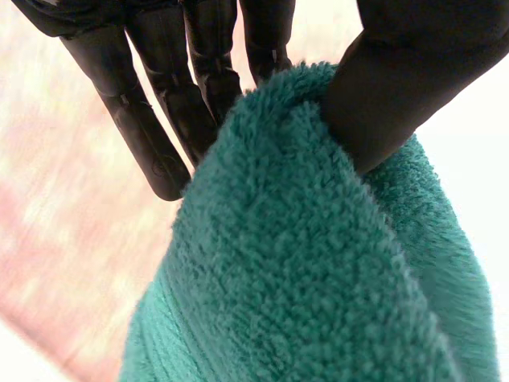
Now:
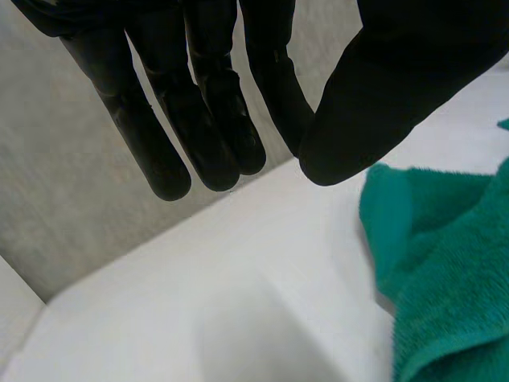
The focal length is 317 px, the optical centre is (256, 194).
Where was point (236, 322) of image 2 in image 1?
out of view
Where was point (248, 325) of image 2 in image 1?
out of view
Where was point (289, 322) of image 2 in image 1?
out of view
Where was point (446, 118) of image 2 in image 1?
out of view
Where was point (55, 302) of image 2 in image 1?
out of view
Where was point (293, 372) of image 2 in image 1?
out of view
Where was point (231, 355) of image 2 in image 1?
out of view
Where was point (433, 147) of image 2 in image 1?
out of view
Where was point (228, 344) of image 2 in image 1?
out of view
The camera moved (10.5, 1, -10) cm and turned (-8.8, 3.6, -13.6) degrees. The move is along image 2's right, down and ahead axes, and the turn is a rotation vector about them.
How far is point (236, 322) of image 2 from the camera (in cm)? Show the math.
In image 1: out of view, so can't triangulate
Depth ~ 32.1 cm
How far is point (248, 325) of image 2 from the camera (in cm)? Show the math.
In image 1: out of view, so can't triangulate
Depth ~ 31.2 cm
